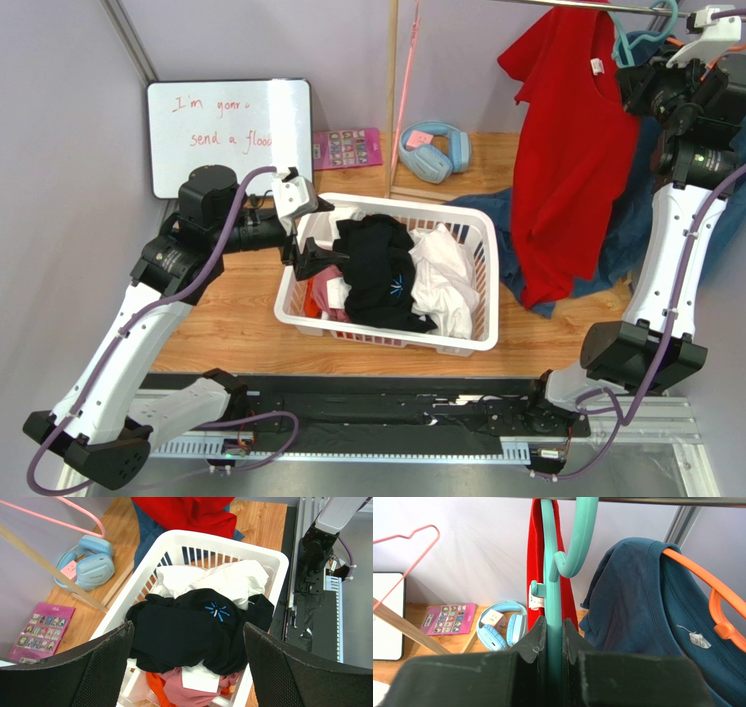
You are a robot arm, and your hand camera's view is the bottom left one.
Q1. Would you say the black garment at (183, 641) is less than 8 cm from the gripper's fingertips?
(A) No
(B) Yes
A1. (A) No

